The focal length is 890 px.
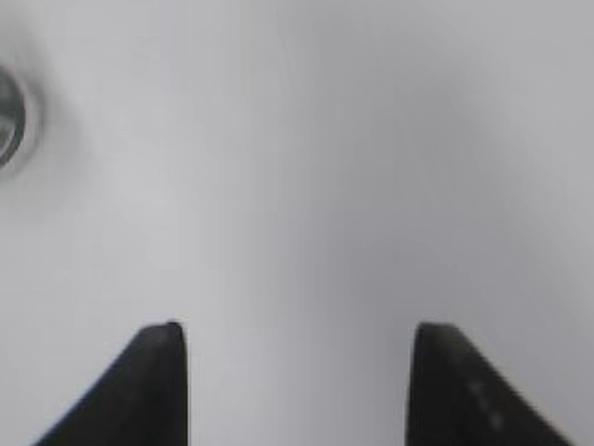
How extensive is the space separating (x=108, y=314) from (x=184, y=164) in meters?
0.073

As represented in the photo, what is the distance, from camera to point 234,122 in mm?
394

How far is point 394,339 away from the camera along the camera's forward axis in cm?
39.2

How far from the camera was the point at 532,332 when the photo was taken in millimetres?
392

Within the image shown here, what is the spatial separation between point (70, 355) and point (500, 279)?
18.9 centimetres

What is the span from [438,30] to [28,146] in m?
0.186

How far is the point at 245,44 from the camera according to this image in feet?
1.293

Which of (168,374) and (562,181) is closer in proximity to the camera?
(168,374)

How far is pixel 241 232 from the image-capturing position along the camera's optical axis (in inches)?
15.47

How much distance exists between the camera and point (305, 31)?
0.394 metres

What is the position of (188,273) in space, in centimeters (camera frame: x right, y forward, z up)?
(-4.7, 39.3, -2.2)

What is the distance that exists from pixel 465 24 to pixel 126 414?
33.2 centimetres

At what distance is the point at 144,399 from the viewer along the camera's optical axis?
97mm

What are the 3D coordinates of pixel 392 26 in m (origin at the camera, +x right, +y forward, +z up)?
(0.043, 0.394, 0.088)

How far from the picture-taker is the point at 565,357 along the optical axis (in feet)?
1.284

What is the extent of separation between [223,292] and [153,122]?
0.265 ft

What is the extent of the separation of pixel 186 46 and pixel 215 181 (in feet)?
0.203

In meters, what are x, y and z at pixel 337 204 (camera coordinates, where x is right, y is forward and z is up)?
(0.018, 0.393, 0.008)

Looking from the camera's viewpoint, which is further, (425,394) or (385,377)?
(385,377)

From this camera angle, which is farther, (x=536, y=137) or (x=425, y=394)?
(x=536, y=137)

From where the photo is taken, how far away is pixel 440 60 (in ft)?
1.292
